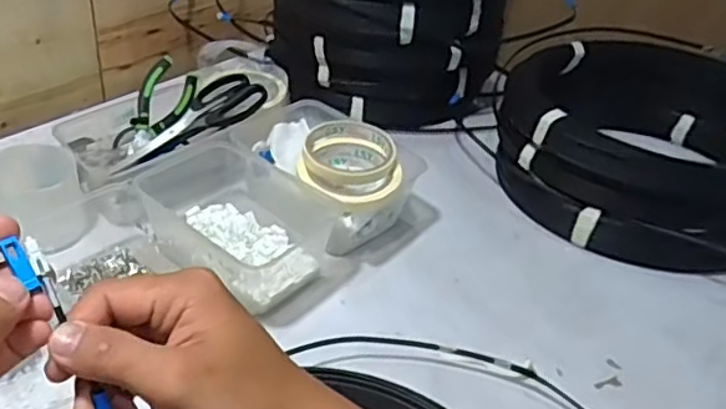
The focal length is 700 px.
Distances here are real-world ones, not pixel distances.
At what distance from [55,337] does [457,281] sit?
1.425 feet

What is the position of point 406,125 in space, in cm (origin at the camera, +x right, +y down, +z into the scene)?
(4.8, -9.4, 86.6)

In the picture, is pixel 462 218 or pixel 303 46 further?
pixel 303 46

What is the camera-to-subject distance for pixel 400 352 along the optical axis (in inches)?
22.09

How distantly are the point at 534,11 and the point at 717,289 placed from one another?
3.269 ft

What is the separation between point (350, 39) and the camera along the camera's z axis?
79.2 centimetres

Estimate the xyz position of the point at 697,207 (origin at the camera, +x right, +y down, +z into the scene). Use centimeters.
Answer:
(28.4, 0.5, 65.9)

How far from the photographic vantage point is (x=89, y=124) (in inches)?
28.08

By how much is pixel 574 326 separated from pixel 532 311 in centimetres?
3.6

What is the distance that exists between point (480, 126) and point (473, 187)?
0.373ft

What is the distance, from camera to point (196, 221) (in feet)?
2.158

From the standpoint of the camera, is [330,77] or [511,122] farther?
[330,77]

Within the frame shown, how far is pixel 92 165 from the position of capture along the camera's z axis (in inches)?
27.51

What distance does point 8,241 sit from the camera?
282 millimetres

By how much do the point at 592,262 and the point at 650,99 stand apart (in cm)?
29.5

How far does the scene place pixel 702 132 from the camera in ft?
2.807

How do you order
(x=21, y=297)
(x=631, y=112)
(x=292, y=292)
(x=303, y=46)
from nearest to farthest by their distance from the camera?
(x=21, y=297) → (x=292, y=292) → (x=303, y=46) → (x=631, y=112)

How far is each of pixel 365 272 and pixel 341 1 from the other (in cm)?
30.4

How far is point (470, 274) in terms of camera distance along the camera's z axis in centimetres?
66.6

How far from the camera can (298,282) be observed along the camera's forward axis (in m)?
0.603

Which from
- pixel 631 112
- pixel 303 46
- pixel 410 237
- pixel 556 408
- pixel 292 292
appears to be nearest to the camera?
pixel 556 408

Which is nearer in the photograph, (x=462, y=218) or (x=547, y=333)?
(x=547, y=333)

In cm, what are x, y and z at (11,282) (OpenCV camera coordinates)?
(-14.7, 3.2, 27.3)
